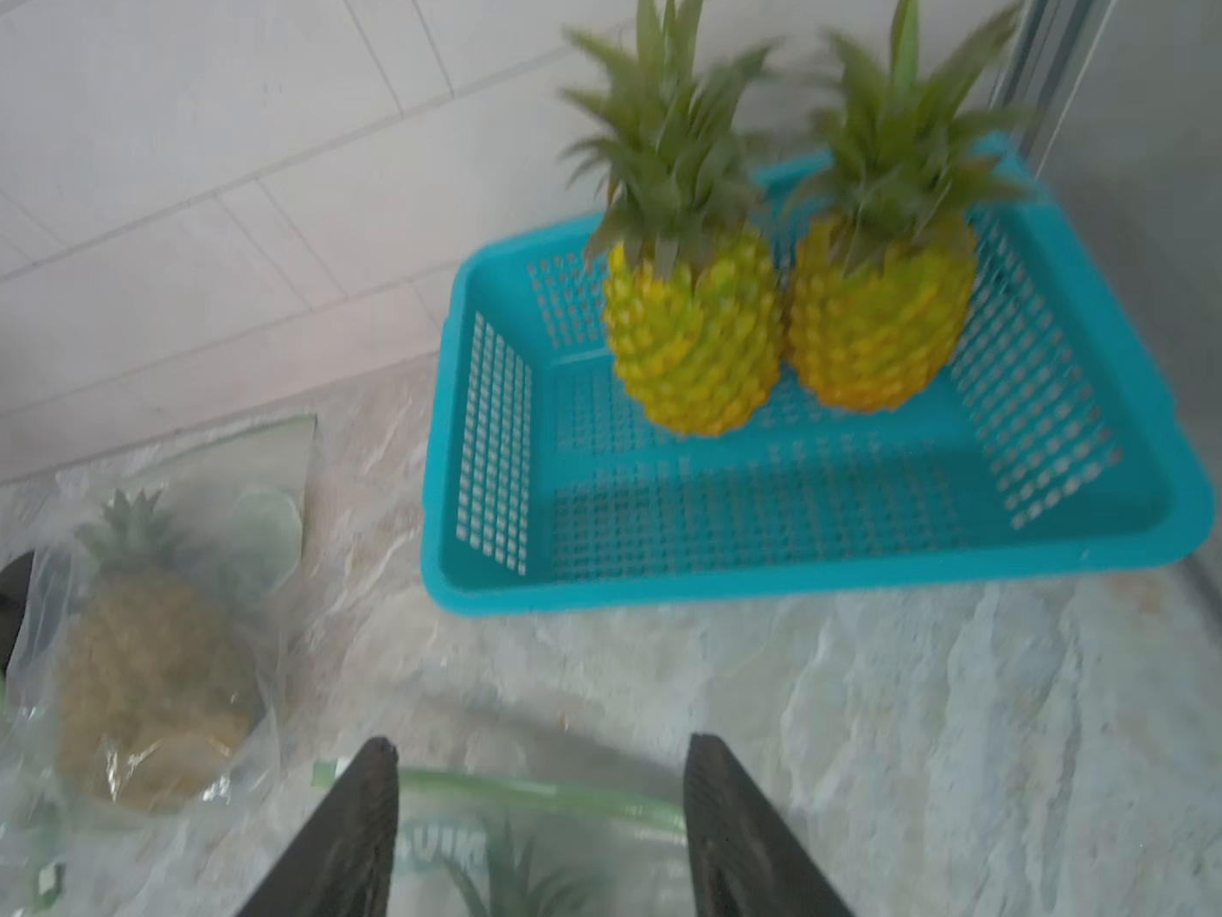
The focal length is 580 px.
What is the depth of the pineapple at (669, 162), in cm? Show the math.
Physical span ≈ 22.9 cm
Edge pixels: (663, 10), (682, 435)
Apparent span = √((682 − 663)² + (435 − 10)²) = 425 px
Depth = focal length × physical span / apparent span = 580 × 22.9 / 425 = 31.3 cm
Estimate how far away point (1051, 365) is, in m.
0.300
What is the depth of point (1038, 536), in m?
0.319
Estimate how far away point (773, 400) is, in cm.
42.6
